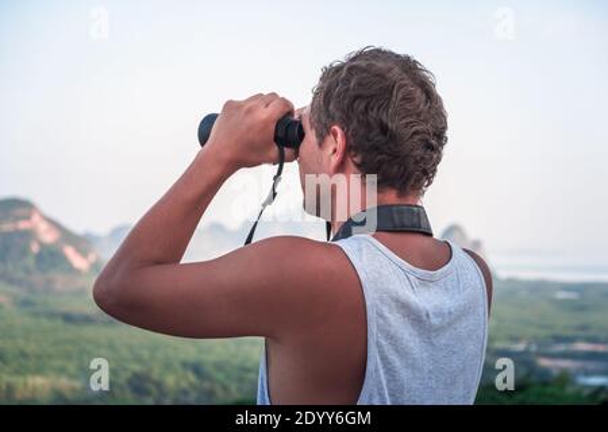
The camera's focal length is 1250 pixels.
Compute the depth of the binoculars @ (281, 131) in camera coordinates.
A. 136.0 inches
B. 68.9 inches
B.
